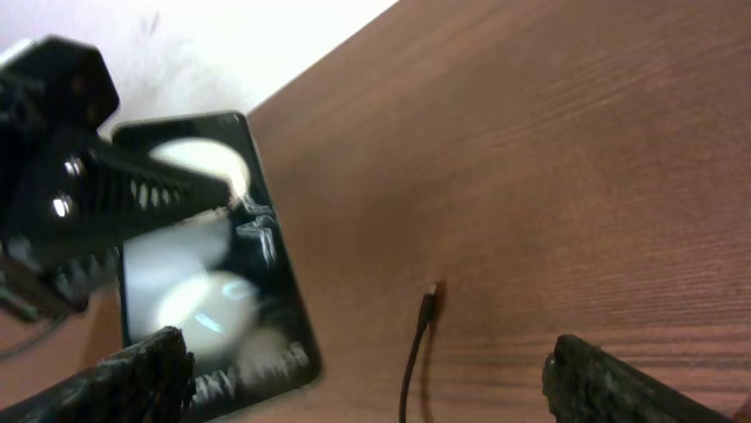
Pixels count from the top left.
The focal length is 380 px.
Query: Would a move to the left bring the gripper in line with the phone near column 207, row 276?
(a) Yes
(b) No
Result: (a)
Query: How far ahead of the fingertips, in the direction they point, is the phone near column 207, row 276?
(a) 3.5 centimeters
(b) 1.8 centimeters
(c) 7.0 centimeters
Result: (c)
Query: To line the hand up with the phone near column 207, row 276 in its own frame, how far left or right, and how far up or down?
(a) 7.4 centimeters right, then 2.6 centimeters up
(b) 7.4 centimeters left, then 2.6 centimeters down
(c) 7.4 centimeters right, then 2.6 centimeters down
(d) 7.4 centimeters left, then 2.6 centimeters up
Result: (b)
